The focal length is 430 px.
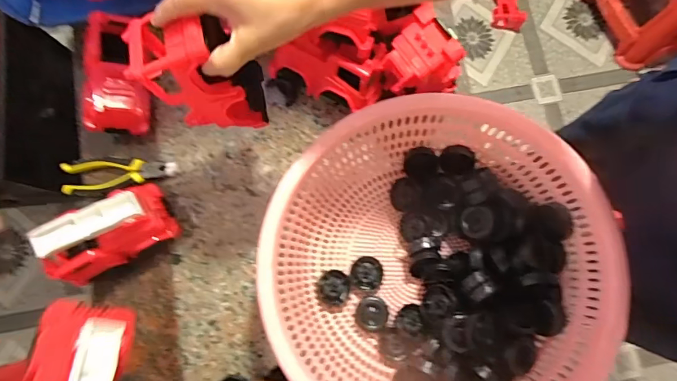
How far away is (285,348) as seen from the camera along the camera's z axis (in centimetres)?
46.7

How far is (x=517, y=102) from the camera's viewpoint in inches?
51.82

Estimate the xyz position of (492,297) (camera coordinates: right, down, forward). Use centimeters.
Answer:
(19.0, 13.3, 53.3)

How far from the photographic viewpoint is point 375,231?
61.1 centimetres

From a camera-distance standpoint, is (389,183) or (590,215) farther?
(389,183)

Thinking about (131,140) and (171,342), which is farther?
(131,140)

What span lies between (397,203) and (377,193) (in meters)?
0.040

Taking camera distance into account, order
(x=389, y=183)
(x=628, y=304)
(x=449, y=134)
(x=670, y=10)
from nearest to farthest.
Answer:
(x=628, y=304)
(x=449, y=134)
(x=389, y=183)
(x=670, y=10)

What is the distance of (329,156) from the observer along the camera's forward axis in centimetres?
51.6

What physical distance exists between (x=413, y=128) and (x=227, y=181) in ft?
0.909

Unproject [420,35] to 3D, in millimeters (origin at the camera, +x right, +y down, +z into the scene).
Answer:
(96, -183, 508)

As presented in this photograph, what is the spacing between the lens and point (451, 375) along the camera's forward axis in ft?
1.726

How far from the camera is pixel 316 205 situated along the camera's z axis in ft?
1.887

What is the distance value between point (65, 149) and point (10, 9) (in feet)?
2.190

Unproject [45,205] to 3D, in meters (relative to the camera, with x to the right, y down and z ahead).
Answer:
(-0.861, 0.044, 1.273)

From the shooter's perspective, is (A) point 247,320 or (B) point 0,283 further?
(B) point 0,283

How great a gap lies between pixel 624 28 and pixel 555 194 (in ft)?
3.520

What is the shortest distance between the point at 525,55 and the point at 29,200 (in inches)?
60.48

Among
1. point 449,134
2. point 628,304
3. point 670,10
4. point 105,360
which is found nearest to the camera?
point 105,360

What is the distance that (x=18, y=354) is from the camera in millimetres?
1206

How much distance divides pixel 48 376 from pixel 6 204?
3.729 feet

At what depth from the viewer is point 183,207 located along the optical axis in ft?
2.044

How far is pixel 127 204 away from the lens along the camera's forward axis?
52.3 centimetres
